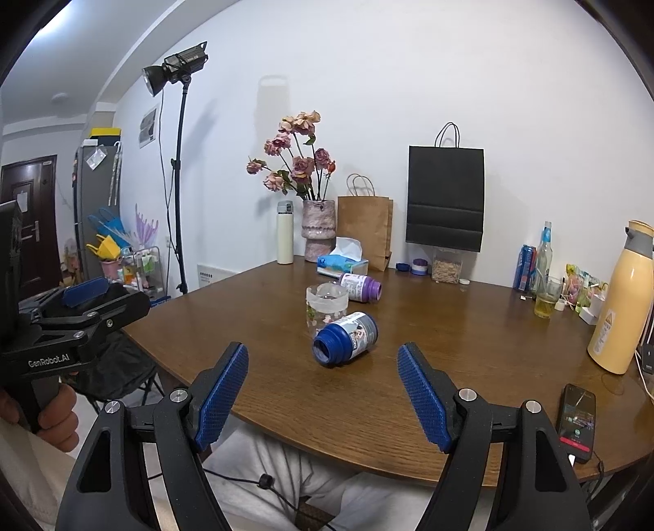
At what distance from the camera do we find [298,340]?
0.43m

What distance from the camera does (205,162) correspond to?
1.25m

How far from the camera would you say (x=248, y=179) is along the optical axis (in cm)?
114.7

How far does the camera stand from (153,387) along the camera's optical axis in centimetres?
107.7

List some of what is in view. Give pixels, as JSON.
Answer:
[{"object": "drink glass", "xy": [546, 302]}, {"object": "phone", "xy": [577, 421]}, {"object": "yellow thermos", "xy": [623, 302]}]

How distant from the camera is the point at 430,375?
88 millimetres

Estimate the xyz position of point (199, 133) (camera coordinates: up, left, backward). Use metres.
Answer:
(0.883, 0.753, -1.215)

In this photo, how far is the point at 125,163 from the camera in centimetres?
175.7

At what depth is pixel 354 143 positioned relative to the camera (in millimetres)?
879

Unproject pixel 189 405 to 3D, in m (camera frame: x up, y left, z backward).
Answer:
(-0.044, 0.046, -0.070)

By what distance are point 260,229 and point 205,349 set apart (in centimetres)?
88.9

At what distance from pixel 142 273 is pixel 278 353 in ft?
5.76

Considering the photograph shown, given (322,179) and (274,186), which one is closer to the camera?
(274,186)

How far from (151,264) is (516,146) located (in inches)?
88.26

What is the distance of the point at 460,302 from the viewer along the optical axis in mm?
618

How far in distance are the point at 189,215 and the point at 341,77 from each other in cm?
119.8

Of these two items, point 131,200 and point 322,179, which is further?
point 131,200

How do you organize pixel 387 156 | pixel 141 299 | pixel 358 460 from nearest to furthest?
pixel 141 299 → pixel 358 460 → pixel 387 156
